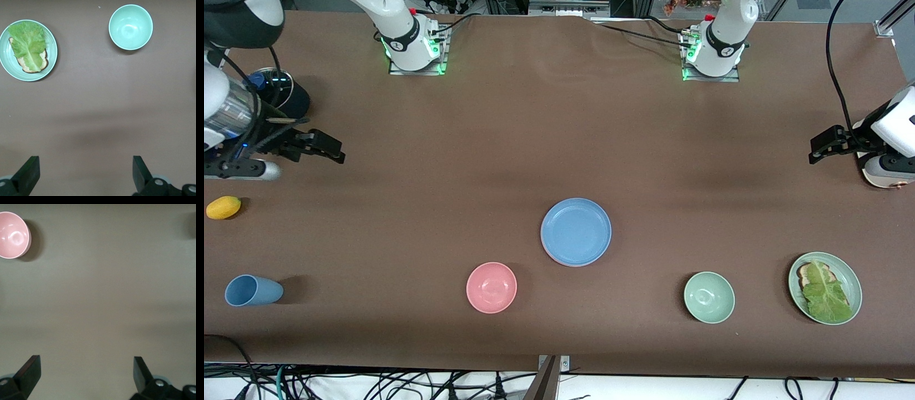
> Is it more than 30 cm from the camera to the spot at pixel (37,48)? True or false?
true
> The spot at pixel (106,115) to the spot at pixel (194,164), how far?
37.3 cm
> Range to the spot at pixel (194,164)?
57.8 cm
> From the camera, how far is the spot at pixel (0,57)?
52.6 cm
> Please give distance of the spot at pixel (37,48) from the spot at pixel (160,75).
42.7 cm
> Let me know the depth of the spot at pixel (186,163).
57.8 cm
